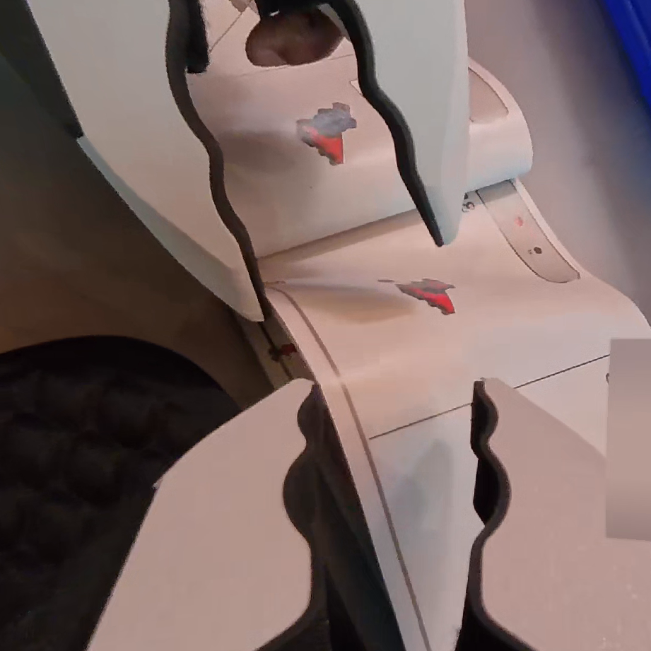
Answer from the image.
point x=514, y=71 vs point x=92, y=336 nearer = point x=92, y=336
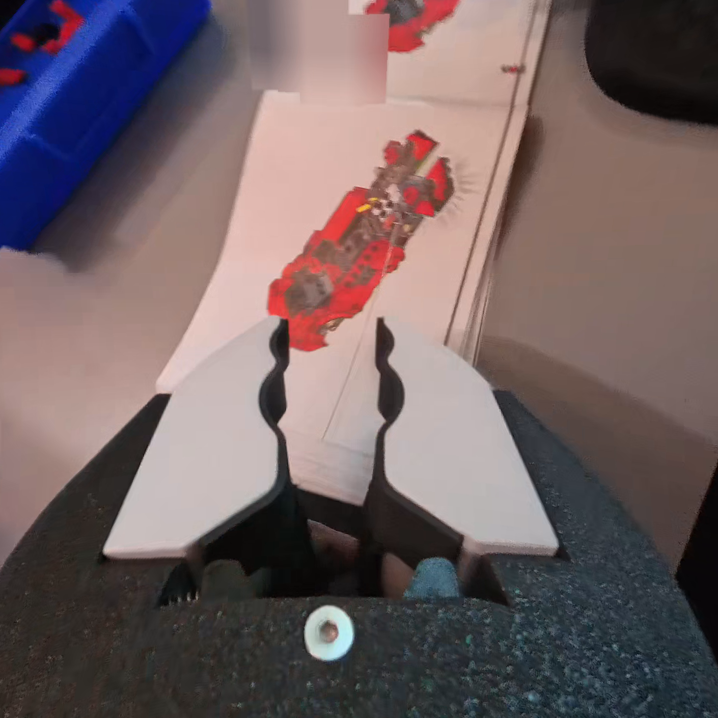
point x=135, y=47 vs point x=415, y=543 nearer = point x=415, y=543
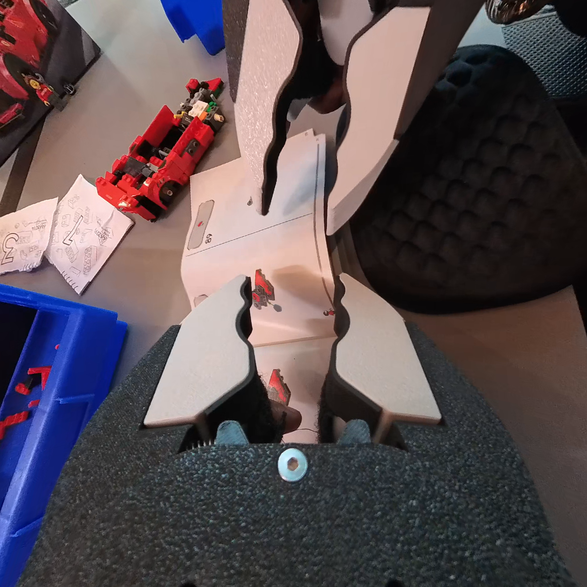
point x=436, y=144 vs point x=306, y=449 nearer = point x=306, y=449
